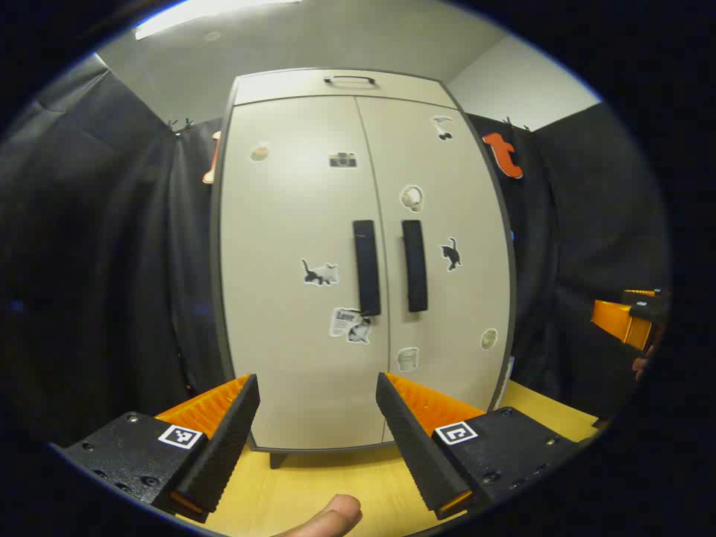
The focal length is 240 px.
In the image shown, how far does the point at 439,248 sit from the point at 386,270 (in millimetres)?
97

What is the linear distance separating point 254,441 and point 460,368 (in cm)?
40.8

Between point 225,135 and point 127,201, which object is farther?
point 127,201

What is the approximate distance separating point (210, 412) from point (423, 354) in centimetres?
33.5

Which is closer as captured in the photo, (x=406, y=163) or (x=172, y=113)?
(x=406, y=163)

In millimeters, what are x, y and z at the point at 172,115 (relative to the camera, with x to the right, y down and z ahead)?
(-769, -804, 595)

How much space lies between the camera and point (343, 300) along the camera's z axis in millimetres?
329

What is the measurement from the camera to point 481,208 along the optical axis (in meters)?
0.38

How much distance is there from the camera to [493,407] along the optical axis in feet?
1.27

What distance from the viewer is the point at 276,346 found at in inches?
12.21

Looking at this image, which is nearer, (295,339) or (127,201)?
(295,339)

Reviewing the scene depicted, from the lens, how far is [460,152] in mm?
378

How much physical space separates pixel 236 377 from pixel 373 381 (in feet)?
0.70

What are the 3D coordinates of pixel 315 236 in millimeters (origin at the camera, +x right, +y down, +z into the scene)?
(-58, -52, 325)

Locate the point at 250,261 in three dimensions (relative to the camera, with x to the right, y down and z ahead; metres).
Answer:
(-0.149, -0.012, 0.306)

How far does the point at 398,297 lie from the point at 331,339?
119 millimetres

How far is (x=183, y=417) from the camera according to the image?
0.07m

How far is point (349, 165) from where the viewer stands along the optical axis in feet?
1.11

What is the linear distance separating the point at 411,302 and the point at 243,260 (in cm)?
24.5

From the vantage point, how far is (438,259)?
0.36 meters

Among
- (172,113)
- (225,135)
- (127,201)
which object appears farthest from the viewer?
(172,113)

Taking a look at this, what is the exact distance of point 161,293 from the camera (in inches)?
23.67

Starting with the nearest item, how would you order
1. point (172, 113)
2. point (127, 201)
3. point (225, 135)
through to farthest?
1. point (225, 135)
2. point (127, 201)
3. point (172, 113)
